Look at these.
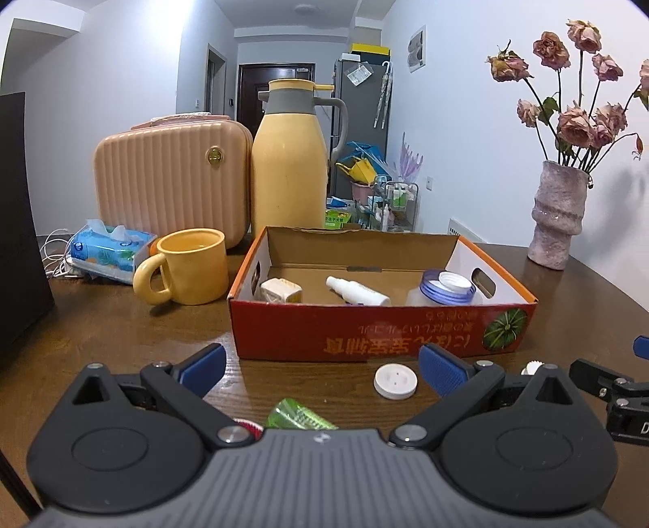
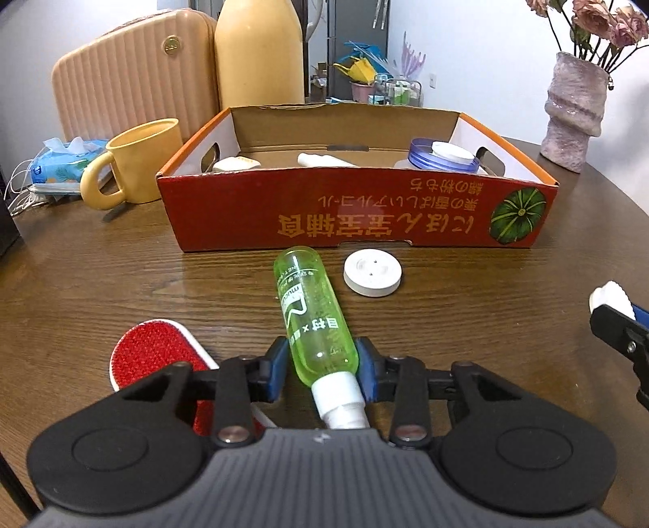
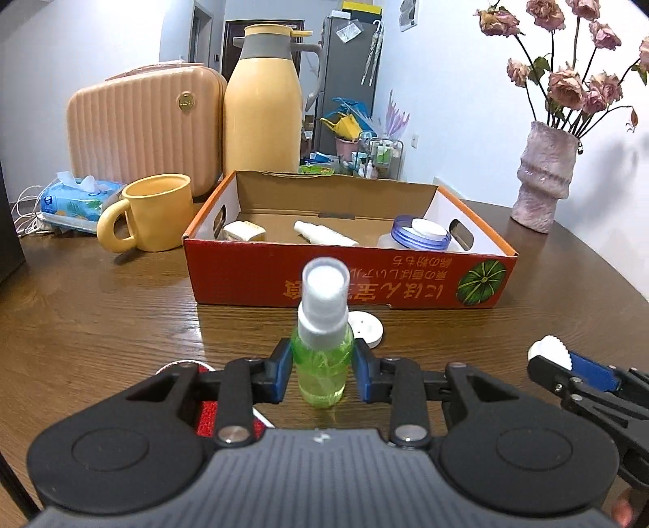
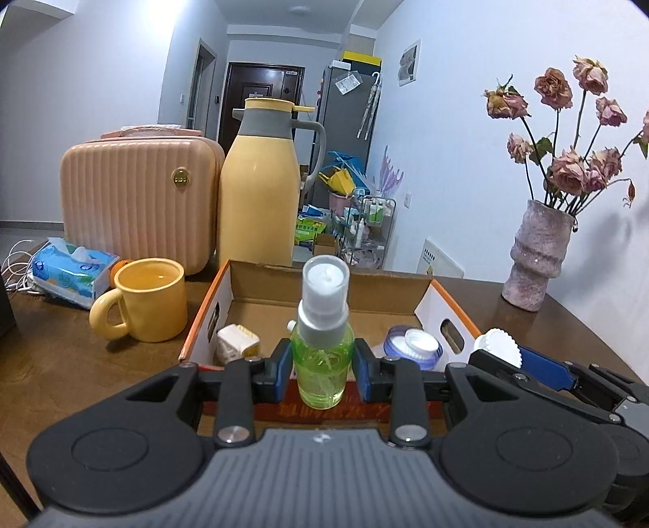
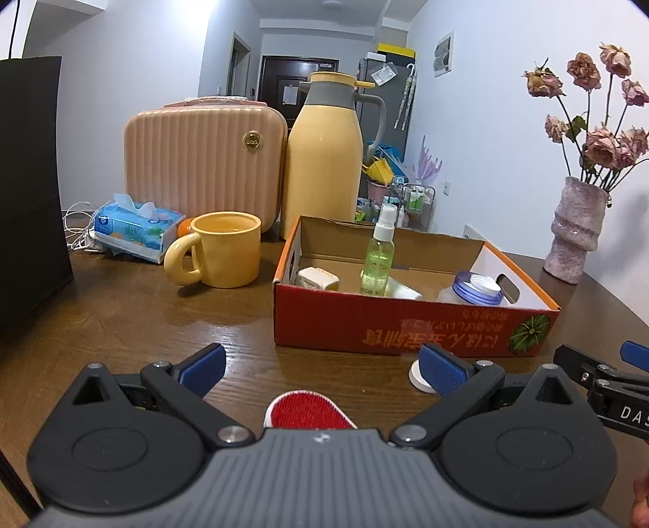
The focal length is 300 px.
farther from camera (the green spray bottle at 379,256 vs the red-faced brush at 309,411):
The green spray bottle
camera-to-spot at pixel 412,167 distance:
2565 mm
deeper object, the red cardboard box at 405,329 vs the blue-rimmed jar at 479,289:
The blue-rimmed jar
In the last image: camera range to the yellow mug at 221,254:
359 mm
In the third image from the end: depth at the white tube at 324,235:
359 mm
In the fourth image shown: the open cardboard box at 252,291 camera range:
454 mm
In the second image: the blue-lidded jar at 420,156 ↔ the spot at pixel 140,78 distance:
421 mm
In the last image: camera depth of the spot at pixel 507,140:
1135 mm
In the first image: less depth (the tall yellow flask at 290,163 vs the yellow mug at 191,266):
The yellow mug
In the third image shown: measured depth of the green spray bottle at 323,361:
129 mm
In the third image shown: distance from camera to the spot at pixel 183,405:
72 mm
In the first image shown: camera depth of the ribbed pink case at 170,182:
460 mm
